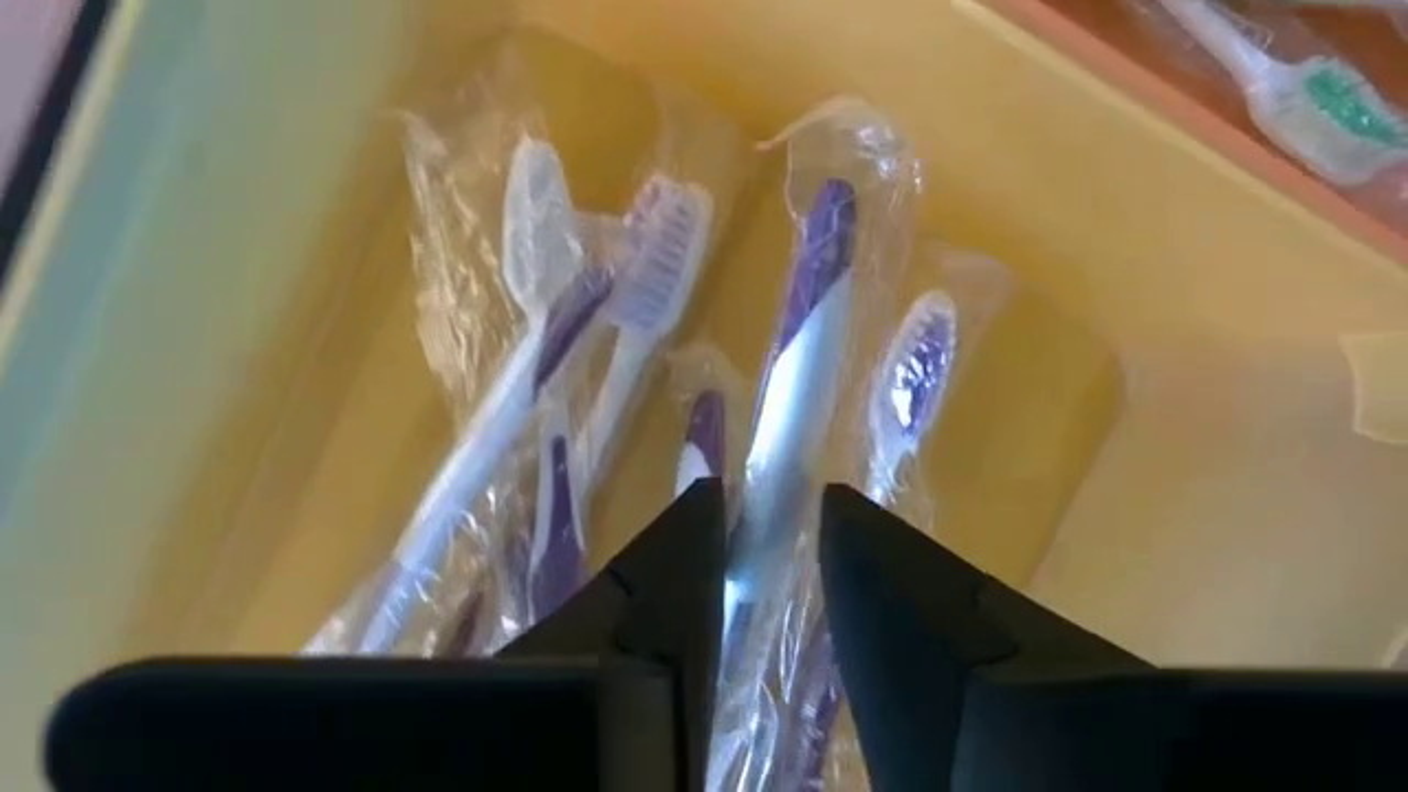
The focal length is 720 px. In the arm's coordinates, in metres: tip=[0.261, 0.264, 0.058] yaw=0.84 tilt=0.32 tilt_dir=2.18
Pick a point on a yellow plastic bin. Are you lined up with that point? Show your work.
Yellow plastic bin: pixel (1171, 471)
Spot straight below the gripper: (758, 505)
Gap right in the image ≈ 0.103 m
Gap up in the image ≈ 0.001 m
Image right, in the arm's axes = (cos(yaw), sin(yaw)) = (cos(0.84), sin(0.84)) = (0.667, 0.745)
Image up, in the arm's axes = (-sin(yaw), cos(yaw)) = (-0.745, 0.667)
Move = gap right * image right + gap up * image up = 0.103 * (0.667, 0.745) + 0.001 * (-0.745, 0.667) = (0.068, 0.077) m
New position = tip + move = (0.261, 0.264) + (0.068, 0.077) = (0.329, 0.341) m
Distance to move = sqrt(0.068^2 + 0.077^2) = 0.103 m
Lined up (within 0.02 m)? 0.103 >= 0.02, so no
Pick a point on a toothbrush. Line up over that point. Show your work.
Toothbrush: pixel (1323, 113)
Spot straight below the gripper: (758, 505)
Gap right in the image ≈ 0.116 m
Gap up in the image ≈ 0.076 m
Image right, in the arm's axes = (cos(yaw), sin(yaw)) = (cos(0.84), sin(0.84)) = (0.667, 0.745)
Image up, in the arm's axes = (-sin(yaw), cos(yaw)) = (-0.745, 0.667)
Move = gap right * image right + gap up * image up = 0.116 * (0.667, 0.745) + 0.076 * (-0.745, 0.667) = (0.021, 0.137) m
New position = tip + move = (0.261, 0.264) + (0.021, 0.137) = (0.282, 0.401) m
Distance to move = sqrt(0.021^2 + 0.137^2) = 0.139 m
Lined up to begin with (within 0.02 m)? 0.139 >= 0.02, so no
